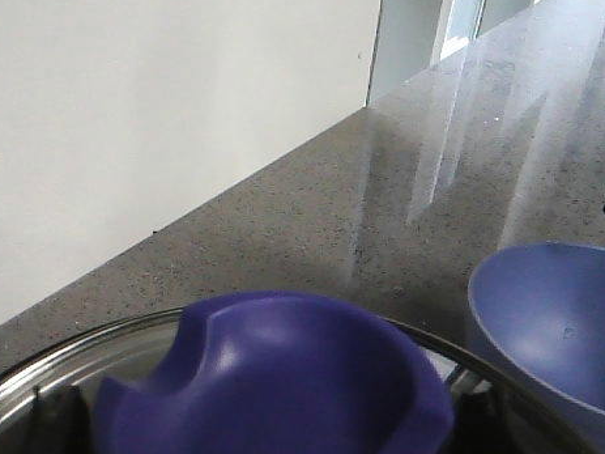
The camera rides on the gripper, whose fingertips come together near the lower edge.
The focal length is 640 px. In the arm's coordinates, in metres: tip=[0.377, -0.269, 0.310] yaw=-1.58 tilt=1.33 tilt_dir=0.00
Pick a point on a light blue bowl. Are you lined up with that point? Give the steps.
Light blue bowl: pixel (589, 323)
Spot straight below the gripper: (272, 435)
Offset right in the image ≈ 0.199 m
Offset up in the image ≈ 0.227 m
Image right, in the arm's axes = (cos(yaw), sin(yaw)) = (cos(-1.58), sin(-1.58)) = (-0.009, -1.000)
Image up, in the arm's axes = (-sin(yaw), cos(yaw)) = (1.000, -0.009)
Move = offset right × image right + offset up × image up = 0.199 × (-0.009, -1.000) + 0.227 × (1.000, -0.009) = (0.225, -0.201) m
Goal = tip + move = (0.377, -0.269) + (0.225, -0.201) = (0.602, -0.470) m
Distance to move = √(0.225² + (-0.201)²) = 0.302 m
Lined up (within 0.02 m)? 0.302 ≥ 0.02, so no
